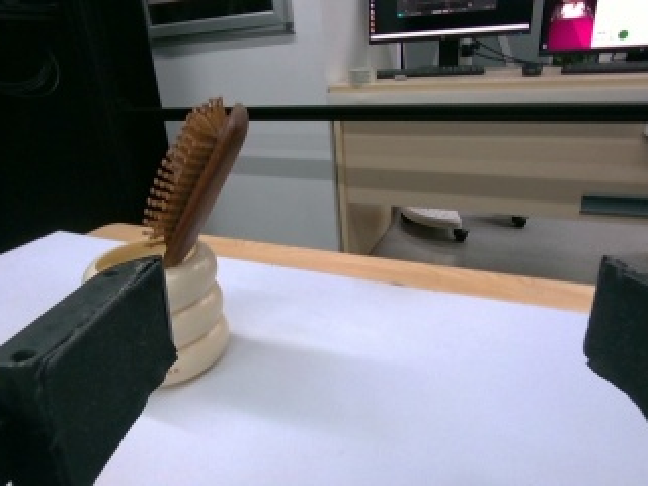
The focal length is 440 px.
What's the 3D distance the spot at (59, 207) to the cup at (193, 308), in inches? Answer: 59 in
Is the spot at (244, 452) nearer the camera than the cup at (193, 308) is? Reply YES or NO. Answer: YES
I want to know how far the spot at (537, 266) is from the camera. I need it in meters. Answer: 1.74 m
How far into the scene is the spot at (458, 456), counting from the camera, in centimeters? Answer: 27 cm
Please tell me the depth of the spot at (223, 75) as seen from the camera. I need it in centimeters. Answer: 160 cm
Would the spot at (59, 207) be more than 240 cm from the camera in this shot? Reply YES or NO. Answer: NO
